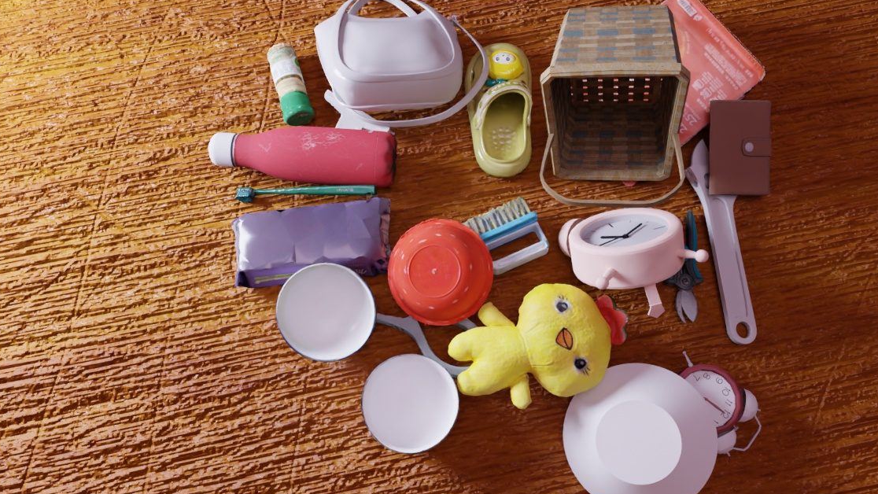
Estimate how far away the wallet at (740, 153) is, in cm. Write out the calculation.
Edges: (739, 100), (739, 195)
Actual size ≈ 12.2 cm
Size in the image = 195 − 100 = 95 px
Focal length ≈ 720 px
Distance = focal length × actual size ÷ size in the image = 720 × 12.2 ÷ 95 = 92.5 cm
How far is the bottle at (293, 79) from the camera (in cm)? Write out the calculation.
Edges: (279, 43), (301, 125)
Actual size ≈ 11.4 cm
Size in the image = √((301 − 279)² + (125 − 43)²) = 85 px
Distance = focal length × actual size ÷ size in the image = 720 × 11.4 ÷ 85 = 96.6 cm
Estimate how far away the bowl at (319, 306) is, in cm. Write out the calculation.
Edges: (275, 312), (376, 312)
Actual size ≈ 12.3 cm
Size in the image = 376 − 275 = 101 px
Distance = focal length × actual size ÷ size in the image = 720 × 12.3 ÷ 101 = 87.7 cm
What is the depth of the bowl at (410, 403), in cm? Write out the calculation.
Edges: (410, 353), (410, 453)
Actual size ≈ 11.8 cm
Size in the image = 453 − 353 = 100 px
Distance = focal length × actual size ÷ size in the image = 720 × 11.8 ÷ 100 = 85.0 cm
